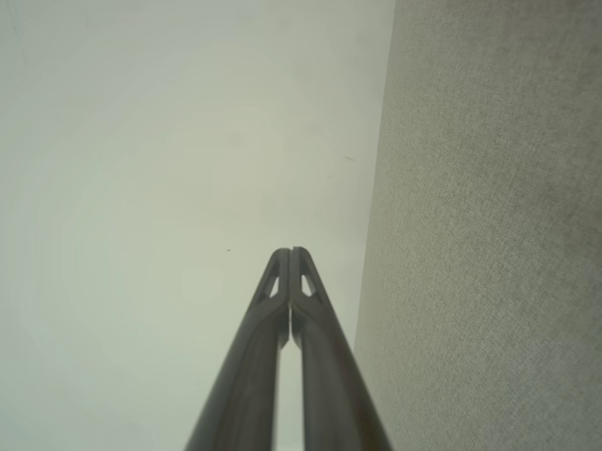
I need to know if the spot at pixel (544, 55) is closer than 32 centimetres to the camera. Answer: Yep
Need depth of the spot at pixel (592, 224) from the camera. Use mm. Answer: Somewhere near 131 millimetres.
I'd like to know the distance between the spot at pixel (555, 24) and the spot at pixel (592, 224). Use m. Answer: Estimated: 0.100 metres.
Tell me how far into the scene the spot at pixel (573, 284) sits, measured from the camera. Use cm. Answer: 13.8 centimetres, roughly.
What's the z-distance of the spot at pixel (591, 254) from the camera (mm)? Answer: Roughly 131 millimetres.
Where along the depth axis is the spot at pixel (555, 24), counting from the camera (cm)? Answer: The spot at pixel (555, 24) sits about 15.2 centimetres away.
